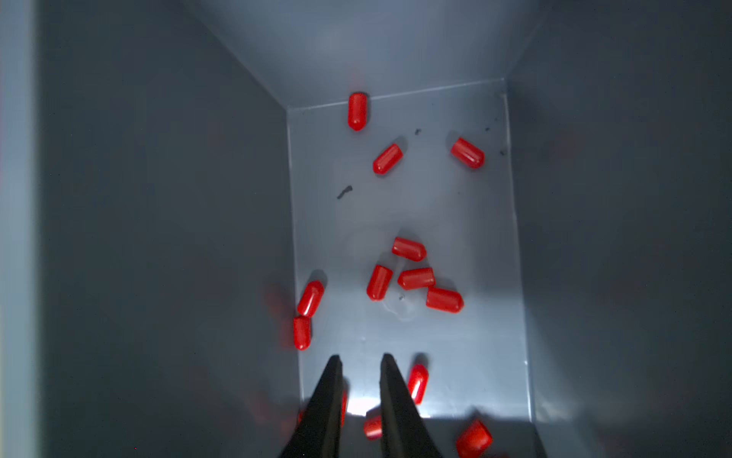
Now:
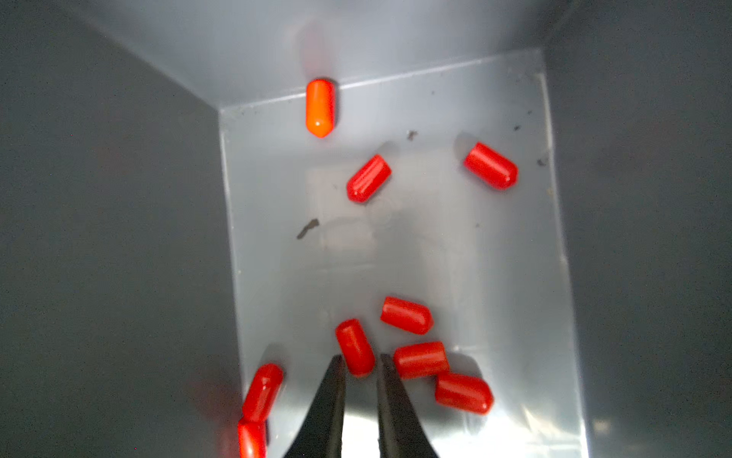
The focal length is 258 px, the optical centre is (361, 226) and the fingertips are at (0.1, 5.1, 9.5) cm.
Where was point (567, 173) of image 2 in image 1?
[518, 160]
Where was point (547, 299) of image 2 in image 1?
[502, 241]
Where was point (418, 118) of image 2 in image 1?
[422, 120]
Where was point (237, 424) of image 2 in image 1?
[292, 319]
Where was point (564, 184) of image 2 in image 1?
[516, 167]
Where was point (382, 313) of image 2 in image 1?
[392, 247]
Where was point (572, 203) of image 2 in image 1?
[518, 178]
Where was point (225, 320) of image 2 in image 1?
[287, 250]
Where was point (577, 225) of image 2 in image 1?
[520, 192]
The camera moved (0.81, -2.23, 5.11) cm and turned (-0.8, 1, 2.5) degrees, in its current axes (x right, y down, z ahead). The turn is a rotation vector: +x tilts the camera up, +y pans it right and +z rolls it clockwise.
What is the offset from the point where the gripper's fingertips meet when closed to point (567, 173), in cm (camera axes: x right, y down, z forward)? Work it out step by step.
Same point in image 1: (518, 160)
Lens distortion: small
Corrected for the turn = (518, 160) rotated by (0.8, -1, -2.5) degrees = (509, 150)
Parallax in x = 509 − 567 = -58 px
Pixels from centre = 509 − 361 = 148 px
Depth = (focal length × move right − pixels from centre × move ahead) / parallax = (258 × 0.81 − 148 × 5.11) / (-58) = (208.98 − 756.28) / (-58) = -547.3 / (-58) = 9.4 cm
Right of the camera ≈ 7.6 cm
Down from the camera ≈ -1.8 cm
Offset = (right, down, depth) − fingertips = (7.6, -1.8, 9.4) − (0.1, 5.1, 9.5) = (7.5, -6.9, -0.1) cm
If I closed now, would that point be between the fingertips? no
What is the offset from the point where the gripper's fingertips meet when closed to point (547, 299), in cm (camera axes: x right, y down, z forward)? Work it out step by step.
Same point in image 1: (502, 241)
Lens distortion: small
Corrected for the turn = (502, 241) rotated by (0.8, -1, -2.5) degrees = (497, 231)
Parallax in y = 231 − 299 = -68 px
Pixels from centre = 231 − 226 = 5 px
Depth = (focal length × move down − pixels from centre × move ahead) / parallax = (258 × (-2.23) − 5 × 5.11) / (-68) = (-575.34 − 25.55) / (-68) = -600.89 / (-68) = 8.8 cm
Right of the camera ≈ 6.4 cm
Down from the camera ≈ 2.3 cm
Offset = (right, down, depth) − fingertips = (6.4, 2.3, 8.8) − (0.1, 5.1, 9.5) = (6.3, -2.8, -0.7) cm
If I closed now, would that point be between the fingertips? no
